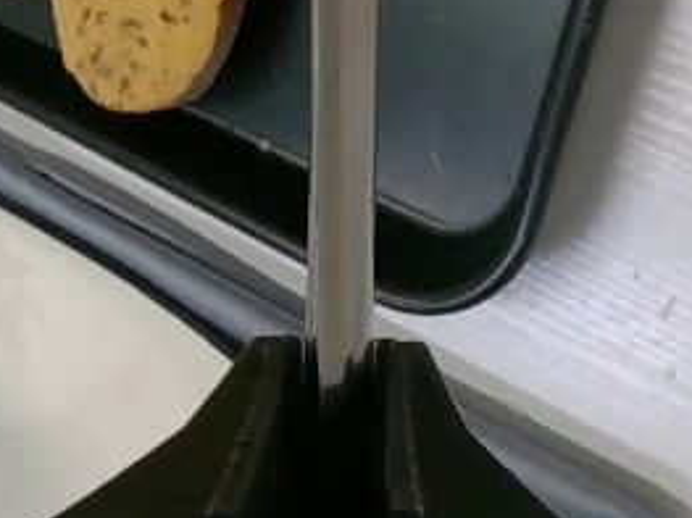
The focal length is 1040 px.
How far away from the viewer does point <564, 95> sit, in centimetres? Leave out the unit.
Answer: 23
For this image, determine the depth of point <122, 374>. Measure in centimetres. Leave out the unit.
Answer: 36
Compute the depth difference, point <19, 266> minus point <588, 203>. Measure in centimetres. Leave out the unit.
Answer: 12
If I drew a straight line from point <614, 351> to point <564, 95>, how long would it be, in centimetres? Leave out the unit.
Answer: 7
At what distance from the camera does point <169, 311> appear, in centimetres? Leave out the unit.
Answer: 33
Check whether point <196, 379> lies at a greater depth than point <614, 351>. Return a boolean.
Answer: true
